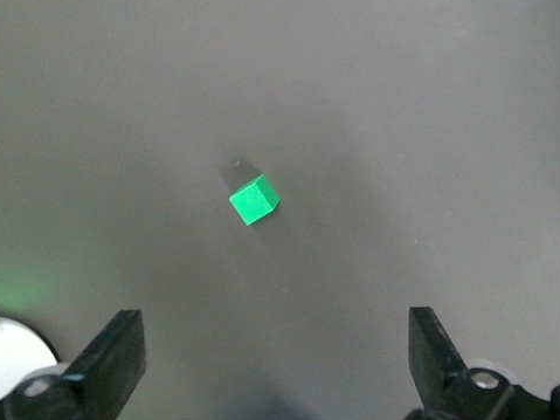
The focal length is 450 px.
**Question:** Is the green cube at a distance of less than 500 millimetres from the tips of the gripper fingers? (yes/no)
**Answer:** Yes

